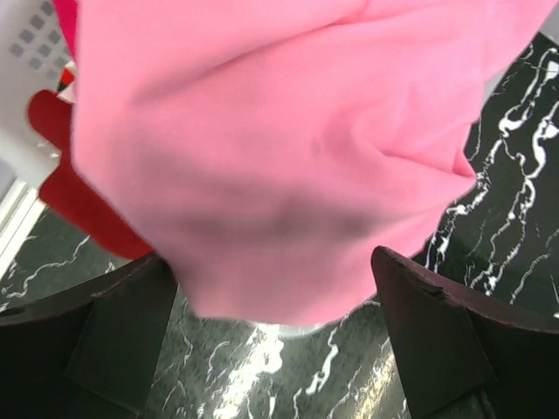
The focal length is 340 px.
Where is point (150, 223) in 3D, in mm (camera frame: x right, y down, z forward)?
(-50, 4, 130)

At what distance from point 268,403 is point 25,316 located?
11.45 inches

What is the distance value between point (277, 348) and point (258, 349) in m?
0.017

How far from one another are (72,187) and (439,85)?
0.628 ft

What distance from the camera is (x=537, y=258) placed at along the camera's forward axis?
1.133ft

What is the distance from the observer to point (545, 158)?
345 mm

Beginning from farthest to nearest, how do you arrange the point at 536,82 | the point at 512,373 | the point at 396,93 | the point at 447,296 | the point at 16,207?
the point at 536,82
the point at 16,207
the point at 396,93
the point at 447,296
the point at 512,373

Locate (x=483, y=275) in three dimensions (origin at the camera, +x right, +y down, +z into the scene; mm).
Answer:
(203, 63, 338)

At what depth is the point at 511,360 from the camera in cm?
6.3

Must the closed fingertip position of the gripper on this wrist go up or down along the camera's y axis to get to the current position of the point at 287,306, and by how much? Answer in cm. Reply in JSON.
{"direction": "down", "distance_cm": 2.6}

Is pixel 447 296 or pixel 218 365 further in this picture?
pixel 218 365

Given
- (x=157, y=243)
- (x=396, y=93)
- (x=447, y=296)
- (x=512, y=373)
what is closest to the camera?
(x=512, y=373)

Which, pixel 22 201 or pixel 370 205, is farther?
pixel 22 201

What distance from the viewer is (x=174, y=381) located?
0.303 meters

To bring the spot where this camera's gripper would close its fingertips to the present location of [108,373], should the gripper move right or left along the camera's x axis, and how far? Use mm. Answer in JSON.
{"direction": "left", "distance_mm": 45}

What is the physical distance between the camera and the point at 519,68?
1.115 ft

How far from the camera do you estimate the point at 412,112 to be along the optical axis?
163 millimetres

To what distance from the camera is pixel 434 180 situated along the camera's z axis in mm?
163

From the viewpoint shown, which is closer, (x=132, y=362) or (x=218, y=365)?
(x=132, y=362)

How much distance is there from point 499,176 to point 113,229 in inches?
13.79

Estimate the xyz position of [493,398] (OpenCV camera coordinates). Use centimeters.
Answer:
(4.4, 3.8, 6.9)

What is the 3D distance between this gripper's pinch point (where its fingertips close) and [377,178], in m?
0.057

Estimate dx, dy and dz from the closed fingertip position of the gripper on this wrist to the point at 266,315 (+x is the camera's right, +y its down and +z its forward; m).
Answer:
(-0.005, 0.030, 0.013)

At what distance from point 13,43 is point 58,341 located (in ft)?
0.681

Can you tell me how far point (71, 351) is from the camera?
0.075m

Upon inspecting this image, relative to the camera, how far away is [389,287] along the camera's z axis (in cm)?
13.3

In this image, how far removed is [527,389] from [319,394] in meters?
0.295
